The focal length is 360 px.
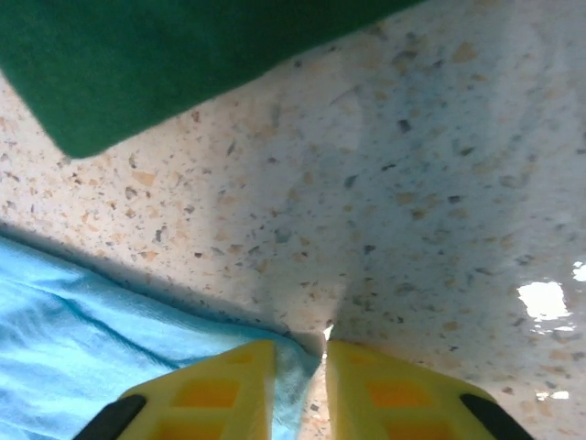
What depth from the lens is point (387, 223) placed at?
74 millimetres

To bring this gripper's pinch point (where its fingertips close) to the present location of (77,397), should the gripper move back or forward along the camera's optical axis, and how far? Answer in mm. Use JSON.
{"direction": "forward", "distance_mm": 31}

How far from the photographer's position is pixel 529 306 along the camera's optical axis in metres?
0.072

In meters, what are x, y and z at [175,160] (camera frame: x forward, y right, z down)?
(0.082, -0.027, -0.014)

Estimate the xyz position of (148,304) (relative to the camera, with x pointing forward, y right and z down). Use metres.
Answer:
(0.099, -0.041, 0.023)

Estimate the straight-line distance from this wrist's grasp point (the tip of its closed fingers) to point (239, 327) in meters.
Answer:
0.018

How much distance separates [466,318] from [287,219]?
0.145ft

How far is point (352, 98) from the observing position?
6.6cm

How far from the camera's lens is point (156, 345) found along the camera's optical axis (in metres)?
0.103

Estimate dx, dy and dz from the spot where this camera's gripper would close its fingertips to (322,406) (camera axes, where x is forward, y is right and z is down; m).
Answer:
(0.007, 0.007, 0.017)

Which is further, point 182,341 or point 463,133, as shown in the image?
point 182,341

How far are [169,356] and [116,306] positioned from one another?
21 millimetres

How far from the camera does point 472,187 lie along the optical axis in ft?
0.218

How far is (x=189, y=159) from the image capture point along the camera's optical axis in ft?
0.264

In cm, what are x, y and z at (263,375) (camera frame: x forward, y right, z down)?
(7.1, -0.6, 3.0)

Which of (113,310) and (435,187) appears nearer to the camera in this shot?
(435,187)

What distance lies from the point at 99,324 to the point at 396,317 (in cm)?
8.5

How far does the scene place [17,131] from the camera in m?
0.091

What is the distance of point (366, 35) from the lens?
0.061 m

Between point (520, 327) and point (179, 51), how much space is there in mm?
83

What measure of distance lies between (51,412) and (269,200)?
0.125m

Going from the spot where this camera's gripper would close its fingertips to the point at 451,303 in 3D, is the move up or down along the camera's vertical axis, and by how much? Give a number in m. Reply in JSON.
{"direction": "up", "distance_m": 0.017}

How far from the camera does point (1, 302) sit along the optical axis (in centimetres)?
11.6
